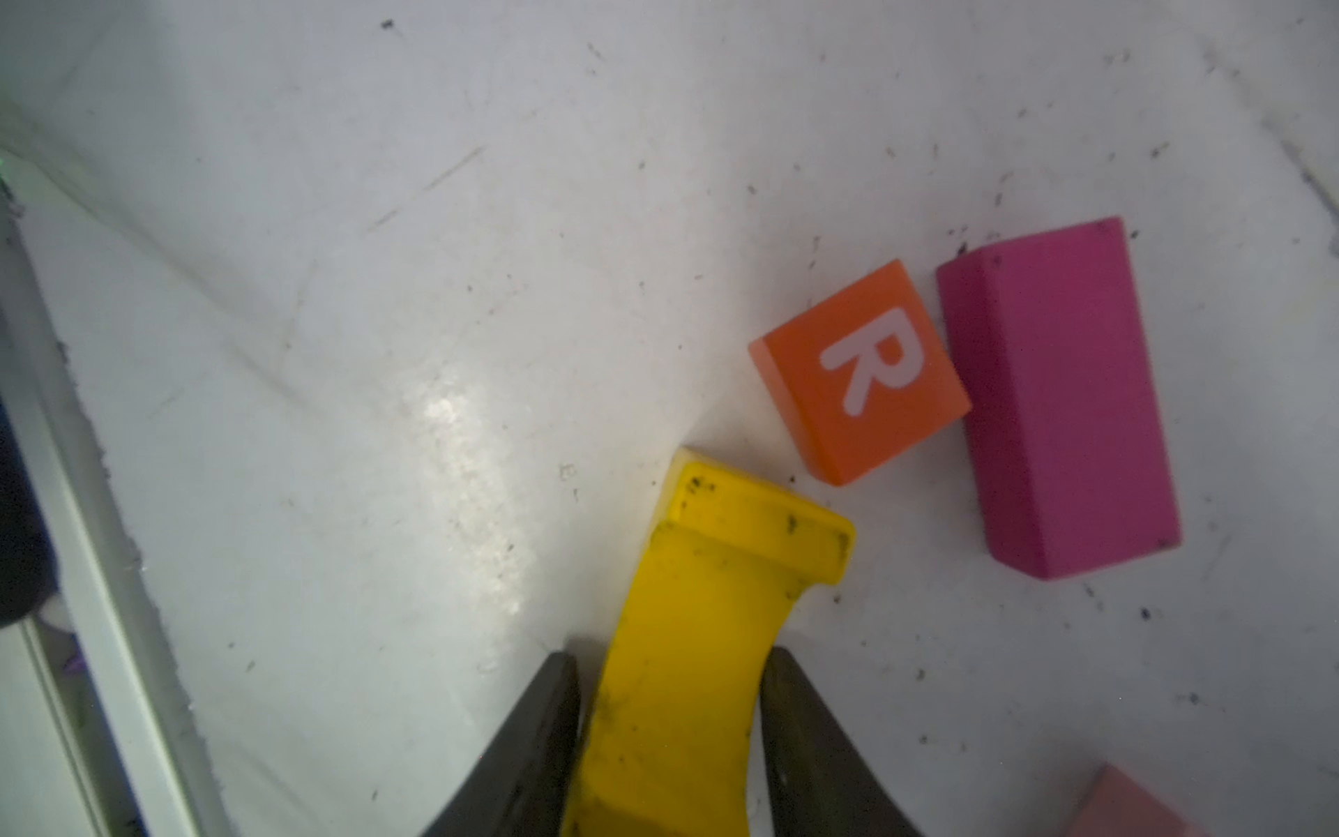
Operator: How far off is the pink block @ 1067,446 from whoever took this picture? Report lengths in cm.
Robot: Approx. 8.7 centimetres.
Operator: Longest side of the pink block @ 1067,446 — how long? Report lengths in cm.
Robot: Approx. 5.9 centimetres.
